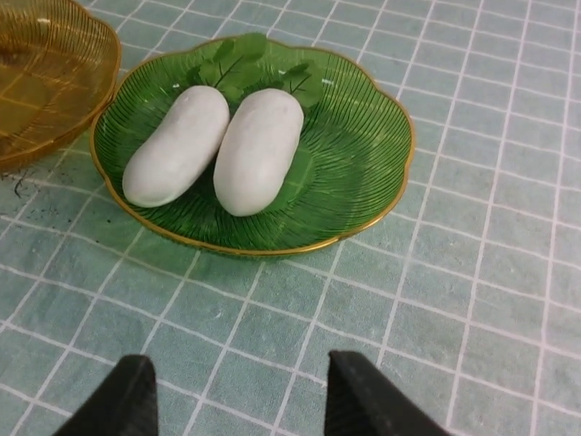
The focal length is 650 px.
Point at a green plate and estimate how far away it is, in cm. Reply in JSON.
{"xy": [346, 178], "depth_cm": 53.3}
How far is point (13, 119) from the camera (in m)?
0.58
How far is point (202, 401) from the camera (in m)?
0.40
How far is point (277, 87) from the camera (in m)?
0.57
